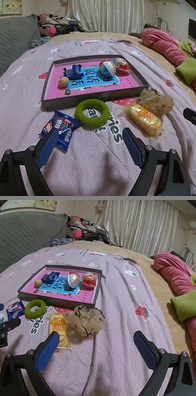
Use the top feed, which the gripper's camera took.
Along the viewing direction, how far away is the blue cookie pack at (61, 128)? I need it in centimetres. 15.8
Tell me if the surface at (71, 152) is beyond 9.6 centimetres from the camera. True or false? True.
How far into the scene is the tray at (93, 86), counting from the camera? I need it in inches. 10.8
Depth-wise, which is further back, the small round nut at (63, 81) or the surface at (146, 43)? surface at (146, 43)
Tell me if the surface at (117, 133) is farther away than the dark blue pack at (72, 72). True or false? False.
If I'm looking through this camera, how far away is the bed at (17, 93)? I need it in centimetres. 24.0
